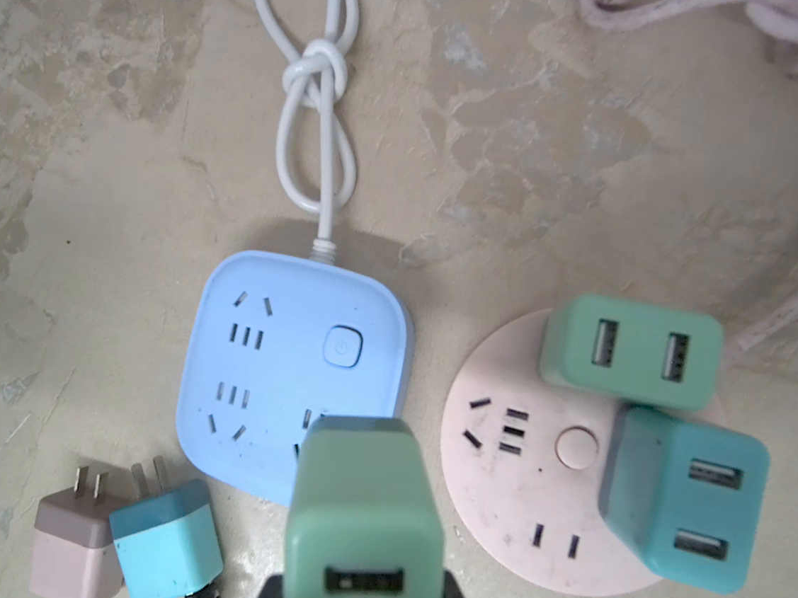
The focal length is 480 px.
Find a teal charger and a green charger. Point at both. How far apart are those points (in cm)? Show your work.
Teal charger: at (685, 497), depth ≈ 12.8 cm
Green charger: at (633, 349), depth ≈ 13.3 cm
Gap in the image plane ≈ 3.9 cm
Depth gap = 13.3 − 12.8 = 0.5 cm
Straight-line distance = √(gap in the image plane² + depth gap²) = √(3.9² + 0.5²) = 3.9 cm
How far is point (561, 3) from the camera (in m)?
0.21
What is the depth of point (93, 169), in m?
0.27
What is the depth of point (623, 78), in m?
0.21
